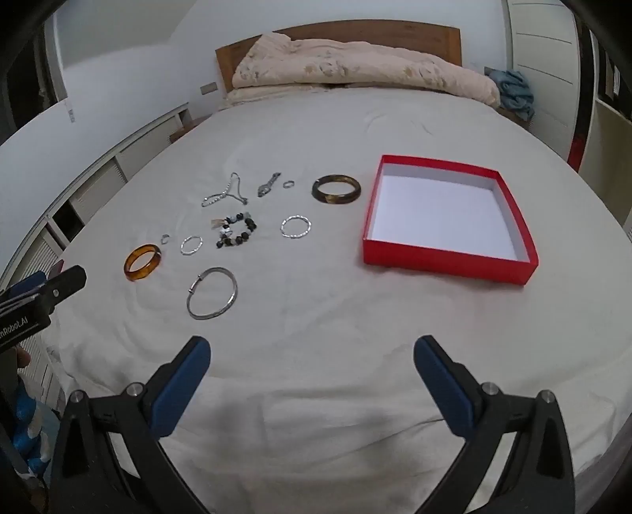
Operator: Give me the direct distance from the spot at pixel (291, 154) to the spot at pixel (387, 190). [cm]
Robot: Roughly 24.1 cm in a straight line.
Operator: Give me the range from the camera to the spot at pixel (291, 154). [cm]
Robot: The spot at pixel (291, 154) sits about 47.1 cm away.
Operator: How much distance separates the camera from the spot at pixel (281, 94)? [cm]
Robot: The spot at pixel (281, 94) sits about 113.5 cm away.
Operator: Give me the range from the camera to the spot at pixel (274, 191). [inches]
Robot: It's 14.7 in away.
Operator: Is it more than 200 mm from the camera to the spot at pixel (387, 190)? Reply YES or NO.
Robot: YES.
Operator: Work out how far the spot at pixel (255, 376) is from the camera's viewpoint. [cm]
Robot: About 18.8 cm from the camera.
